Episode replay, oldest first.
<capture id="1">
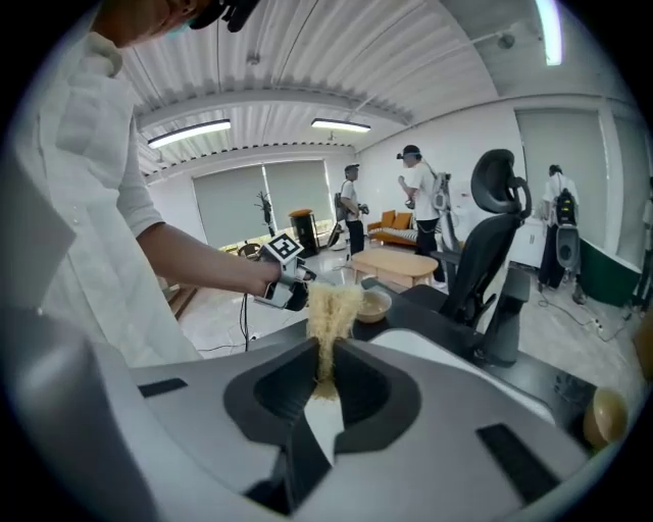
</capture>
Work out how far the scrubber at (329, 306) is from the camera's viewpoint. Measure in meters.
0.1 m

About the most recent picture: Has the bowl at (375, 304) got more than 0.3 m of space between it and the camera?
yes

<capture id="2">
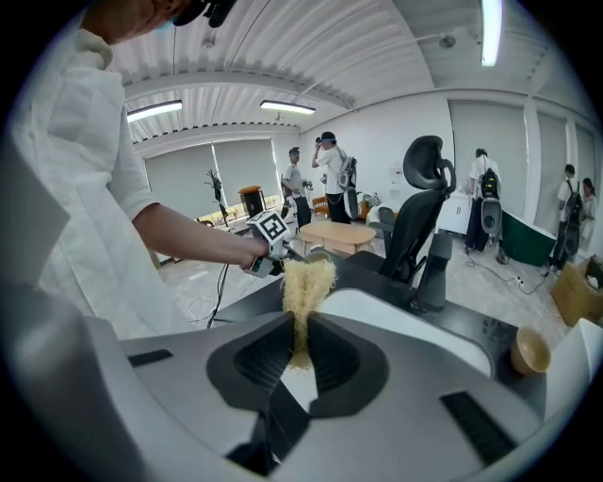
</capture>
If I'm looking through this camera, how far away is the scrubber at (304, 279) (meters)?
0.1 m

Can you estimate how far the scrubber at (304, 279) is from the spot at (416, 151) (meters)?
0.5 m

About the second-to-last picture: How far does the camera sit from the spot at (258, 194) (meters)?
3.3 m

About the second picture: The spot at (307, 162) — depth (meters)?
4.3 m

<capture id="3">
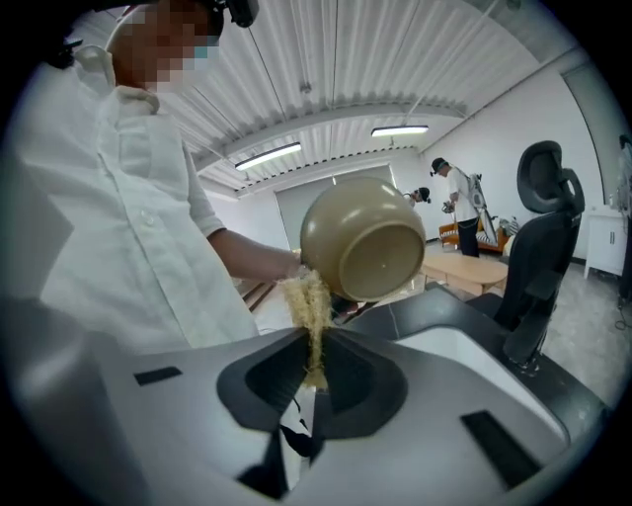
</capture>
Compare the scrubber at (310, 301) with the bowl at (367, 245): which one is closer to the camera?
the bowl

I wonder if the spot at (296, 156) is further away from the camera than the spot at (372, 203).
yes

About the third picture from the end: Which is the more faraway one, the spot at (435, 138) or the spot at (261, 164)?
the spot at (261, 164)

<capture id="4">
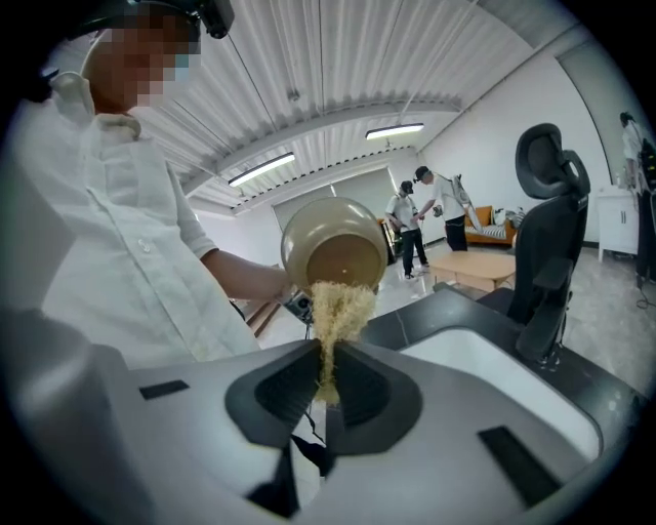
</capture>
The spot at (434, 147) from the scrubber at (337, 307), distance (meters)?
4.9 m

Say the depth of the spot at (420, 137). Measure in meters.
3.0 m

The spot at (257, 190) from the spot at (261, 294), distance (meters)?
4.2 m

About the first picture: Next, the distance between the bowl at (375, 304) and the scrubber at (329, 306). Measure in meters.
0.4 m

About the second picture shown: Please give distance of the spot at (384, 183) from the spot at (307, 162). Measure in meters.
2.6 m

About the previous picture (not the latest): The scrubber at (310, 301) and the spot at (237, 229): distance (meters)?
4.7 m

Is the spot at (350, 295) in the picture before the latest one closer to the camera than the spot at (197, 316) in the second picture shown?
yes

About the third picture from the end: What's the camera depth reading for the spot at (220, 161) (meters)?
3.0 m

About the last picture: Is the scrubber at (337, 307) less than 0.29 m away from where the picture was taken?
yes

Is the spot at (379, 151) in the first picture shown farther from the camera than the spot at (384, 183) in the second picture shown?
yes

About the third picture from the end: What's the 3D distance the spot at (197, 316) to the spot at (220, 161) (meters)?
3.4 m

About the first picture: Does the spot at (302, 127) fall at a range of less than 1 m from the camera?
no

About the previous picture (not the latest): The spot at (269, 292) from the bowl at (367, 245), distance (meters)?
3.6 m

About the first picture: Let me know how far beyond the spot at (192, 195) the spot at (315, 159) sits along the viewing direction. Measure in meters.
1.0 m

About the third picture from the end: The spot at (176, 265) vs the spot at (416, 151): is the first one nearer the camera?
no

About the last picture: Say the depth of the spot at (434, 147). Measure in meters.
2.9 m

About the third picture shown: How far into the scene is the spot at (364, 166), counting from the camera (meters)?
3.6 m

